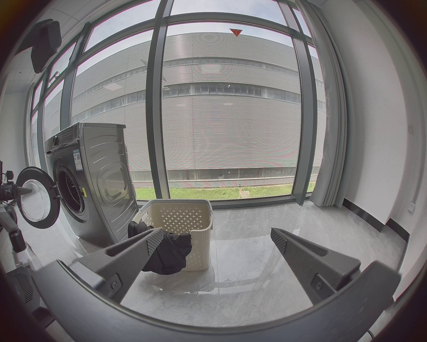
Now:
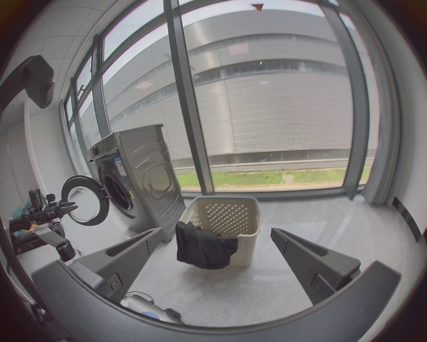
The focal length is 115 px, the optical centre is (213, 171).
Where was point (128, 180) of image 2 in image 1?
[84, 175]
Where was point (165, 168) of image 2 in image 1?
[121, 171]
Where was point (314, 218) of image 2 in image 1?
[266, 222]
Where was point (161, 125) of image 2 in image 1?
[124, 126]
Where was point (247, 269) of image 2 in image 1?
[205, 273]
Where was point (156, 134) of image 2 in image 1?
[116, 133]
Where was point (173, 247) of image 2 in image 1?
hidden
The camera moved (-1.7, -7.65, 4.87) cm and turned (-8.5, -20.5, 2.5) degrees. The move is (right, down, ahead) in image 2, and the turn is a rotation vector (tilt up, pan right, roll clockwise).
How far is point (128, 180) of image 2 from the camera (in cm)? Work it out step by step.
In image 1: (84, 175)
Lens distortion: too large to triangulate
Estimated depth: about 53.7 cm
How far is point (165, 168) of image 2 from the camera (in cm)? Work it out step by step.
In image 1: (121, 171)
Lens distortion: too large to triangulate
Estimated depth: about 81.6 cm
